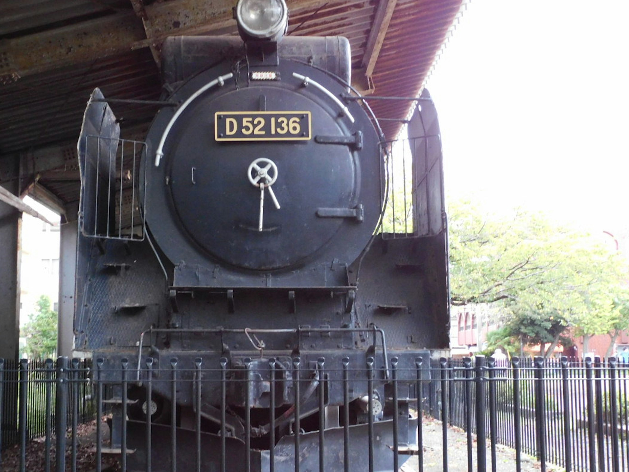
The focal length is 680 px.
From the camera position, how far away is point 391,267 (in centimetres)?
551

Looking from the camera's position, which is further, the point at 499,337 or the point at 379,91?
the point at 499,337

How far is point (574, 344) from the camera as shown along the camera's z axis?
32151 millimetres

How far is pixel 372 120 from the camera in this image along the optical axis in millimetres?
5401

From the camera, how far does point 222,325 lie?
4.96m

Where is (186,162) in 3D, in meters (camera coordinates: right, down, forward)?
(-0.95, -0.54, 5.04)

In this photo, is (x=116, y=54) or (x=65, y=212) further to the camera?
(x=65, y=212)

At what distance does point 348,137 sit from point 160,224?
5.09 ft

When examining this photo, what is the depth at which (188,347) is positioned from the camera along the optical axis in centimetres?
483

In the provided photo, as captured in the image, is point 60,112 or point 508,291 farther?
point 508,291

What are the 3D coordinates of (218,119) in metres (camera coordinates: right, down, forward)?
(-0.72, -0.86, 5.08)

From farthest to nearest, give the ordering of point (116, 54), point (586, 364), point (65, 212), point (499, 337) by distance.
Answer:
point (499, 337)
point (65, 212)
point (116, 54)
point (586, 364)

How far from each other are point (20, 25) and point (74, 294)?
13.4 ft

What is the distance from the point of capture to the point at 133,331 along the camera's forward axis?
16.7 feet

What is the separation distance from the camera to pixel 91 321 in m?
5.00

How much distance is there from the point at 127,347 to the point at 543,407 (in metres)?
2.94

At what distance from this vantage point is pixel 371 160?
17.2ft

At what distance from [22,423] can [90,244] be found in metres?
1.76

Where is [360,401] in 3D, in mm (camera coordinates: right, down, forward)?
(341, 1221, 5002)

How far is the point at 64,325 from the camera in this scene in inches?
550

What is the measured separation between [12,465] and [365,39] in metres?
7.43

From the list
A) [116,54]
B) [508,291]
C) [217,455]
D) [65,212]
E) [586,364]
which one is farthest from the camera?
[508,291]

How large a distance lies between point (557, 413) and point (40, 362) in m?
7.76
